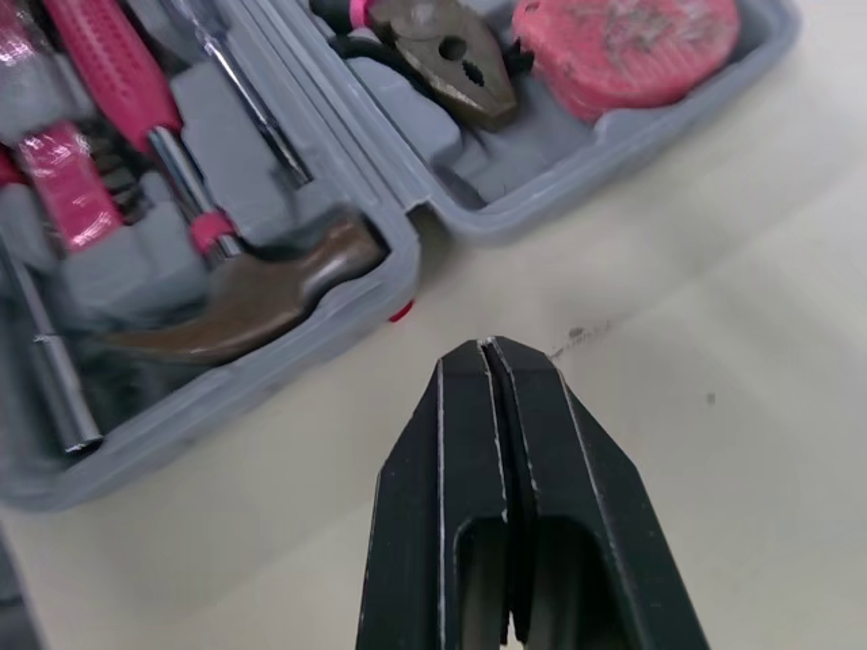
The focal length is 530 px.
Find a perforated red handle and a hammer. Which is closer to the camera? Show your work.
Perforated red handle: pixel (128, 84), depth: about 16.4 cm
Hammer: pixel (260, 298), depth: about 13.9 cm
Depths: 13.9 < 16.4
Closer: hammer
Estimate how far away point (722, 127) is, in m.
0.167
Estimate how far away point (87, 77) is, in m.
0.169
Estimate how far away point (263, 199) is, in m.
0.150
